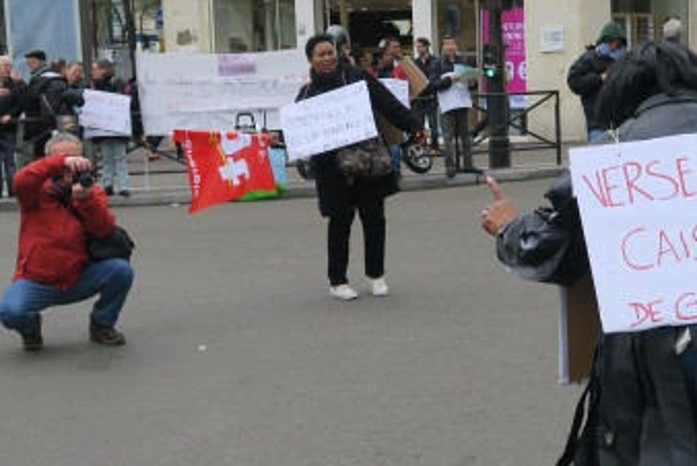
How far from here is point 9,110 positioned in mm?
17594

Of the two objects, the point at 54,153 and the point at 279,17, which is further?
the point at 279,17

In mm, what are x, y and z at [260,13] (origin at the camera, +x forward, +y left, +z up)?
(27455, 1653, 4151)

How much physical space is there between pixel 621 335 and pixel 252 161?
11.2m

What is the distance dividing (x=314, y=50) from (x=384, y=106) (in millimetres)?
695

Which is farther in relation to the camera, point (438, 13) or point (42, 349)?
point (438, 13)

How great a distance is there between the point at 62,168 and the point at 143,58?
11.8 metres

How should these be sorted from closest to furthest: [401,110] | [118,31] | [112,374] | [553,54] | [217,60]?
[112,374] → [401,110] → [217,60] → [553,54] → [118,31]

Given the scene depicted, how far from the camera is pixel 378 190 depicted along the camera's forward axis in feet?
31.9

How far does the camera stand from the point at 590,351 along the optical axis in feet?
12.2

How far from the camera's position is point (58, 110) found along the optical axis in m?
17.6

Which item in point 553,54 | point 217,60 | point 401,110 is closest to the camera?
point 401,110

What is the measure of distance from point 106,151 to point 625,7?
11382 mm

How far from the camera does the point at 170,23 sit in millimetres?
27372

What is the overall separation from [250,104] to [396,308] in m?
11.0

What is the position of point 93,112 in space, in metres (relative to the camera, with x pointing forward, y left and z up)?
(17.66, 3.09, 1.46)

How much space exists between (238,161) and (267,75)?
6336 millimetres

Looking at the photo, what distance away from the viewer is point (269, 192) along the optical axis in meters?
16.9

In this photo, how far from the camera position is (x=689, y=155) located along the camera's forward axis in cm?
333

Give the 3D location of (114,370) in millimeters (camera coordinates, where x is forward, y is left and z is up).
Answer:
(7991, 1299, -763)

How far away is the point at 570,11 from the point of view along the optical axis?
960 inches

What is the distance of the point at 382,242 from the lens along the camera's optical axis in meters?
9.83

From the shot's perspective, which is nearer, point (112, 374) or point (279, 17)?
point (112, 374)
